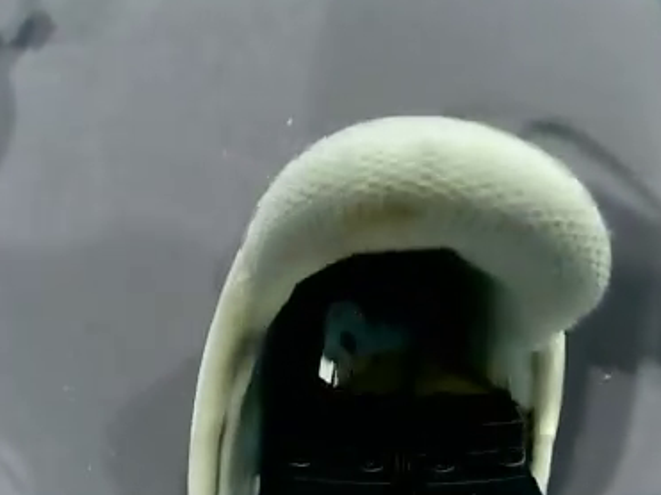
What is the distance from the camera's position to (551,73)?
0.534 feet

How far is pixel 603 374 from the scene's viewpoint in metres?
0.147

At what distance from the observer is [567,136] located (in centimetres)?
15.9

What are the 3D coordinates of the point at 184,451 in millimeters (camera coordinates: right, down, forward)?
(-69, 90, 141)

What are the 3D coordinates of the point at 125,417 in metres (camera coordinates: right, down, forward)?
(-0.098, 0.078, 0.142)

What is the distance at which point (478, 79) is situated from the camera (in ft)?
0.526

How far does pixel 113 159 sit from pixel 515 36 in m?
0.218

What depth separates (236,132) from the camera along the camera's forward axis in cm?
15.5

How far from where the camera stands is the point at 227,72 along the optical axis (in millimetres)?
158

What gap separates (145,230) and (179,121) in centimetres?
5.0

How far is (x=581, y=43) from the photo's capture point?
0.545ft

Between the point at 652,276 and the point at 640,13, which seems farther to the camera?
the point at 640,13

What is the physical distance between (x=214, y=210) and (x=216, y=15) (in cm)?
10.3

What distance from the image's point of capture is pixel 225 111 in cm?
15.6

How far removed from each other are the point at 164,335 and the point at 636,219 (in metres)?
0.244

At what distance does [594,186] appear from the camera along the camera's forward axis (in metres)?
0.157

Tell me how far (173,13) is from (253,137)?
9.4cm

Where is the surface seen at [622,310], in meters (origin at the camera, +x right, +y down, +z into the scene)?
(0.149, 0.037, 0.150)

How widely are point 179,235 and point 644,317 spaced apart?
23.7 cm

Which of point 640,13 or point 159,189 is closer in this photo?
point 159,189
